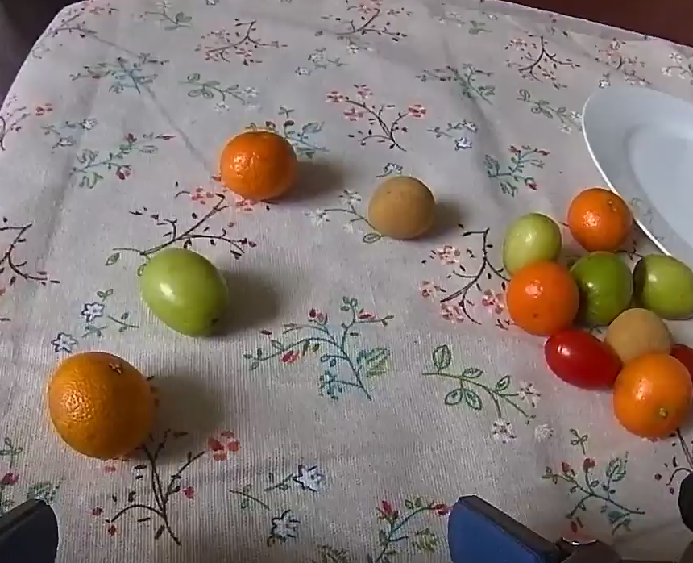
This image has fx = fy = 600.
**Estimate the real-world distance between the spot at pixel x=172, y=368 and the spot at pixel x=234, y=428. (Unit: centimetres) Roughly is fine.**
Somewhere around 3 cm.

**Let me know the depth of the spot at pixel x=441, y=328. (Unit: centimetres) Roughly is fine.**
24 cm from the camera.

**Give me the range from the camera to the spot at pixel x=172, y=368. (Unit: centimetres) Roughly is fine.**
21 cm or so.

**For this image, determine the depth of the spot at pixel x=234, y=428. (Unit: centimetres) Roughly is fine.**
Looks like 19 cm.

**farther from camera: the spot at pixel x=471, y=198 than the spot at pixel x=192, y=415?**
Yes.

